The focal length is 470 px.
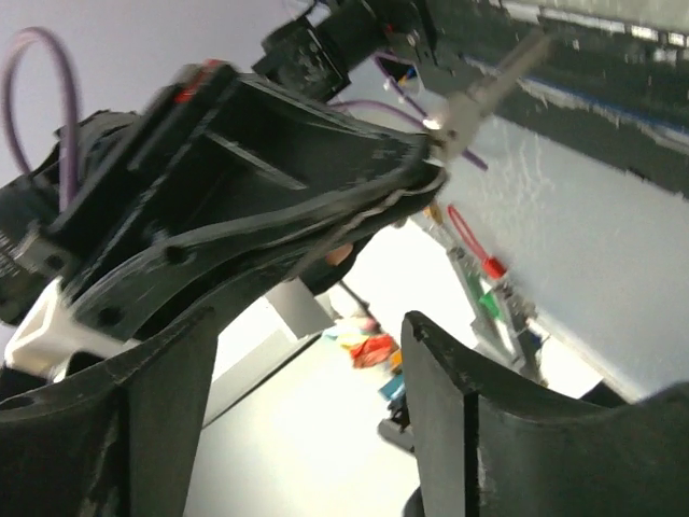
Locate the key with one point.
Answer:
(457, 119)

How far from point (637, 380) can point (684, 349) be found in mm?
165

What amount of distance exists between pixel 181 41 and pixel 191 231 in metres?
0.658

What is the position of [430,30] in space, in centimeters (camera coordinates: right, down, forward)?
(8.0, -21.4, 44.0)

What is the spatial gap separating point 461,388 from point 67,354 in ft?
0.507

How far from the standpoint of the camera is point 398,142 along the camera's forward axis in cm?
12.5

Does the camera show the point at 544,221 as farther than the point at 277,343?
No

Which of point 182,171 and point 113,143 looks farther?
point 113,143

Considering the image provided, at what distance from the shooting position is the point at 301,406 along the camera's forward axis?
3308mm

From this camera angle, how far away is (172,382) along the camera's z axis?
10.5 centimetres

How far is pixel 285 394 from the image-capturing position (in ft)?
11.214

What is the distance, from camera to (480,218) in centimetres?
67.4

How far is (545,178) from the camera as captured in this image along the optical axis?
455 mm

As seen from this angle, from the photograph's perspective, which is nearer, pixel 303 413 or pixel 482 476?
pixel 482 476

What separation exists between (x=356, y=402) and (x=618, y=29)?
3.047 m

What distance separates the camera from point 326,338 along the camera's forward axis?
350.2 centimetres

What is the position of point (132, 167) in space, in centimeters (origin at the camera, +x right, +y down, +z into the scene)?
(-7.2, -3.1, 15.6)

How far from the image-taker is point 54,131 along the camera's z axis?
0.670 m
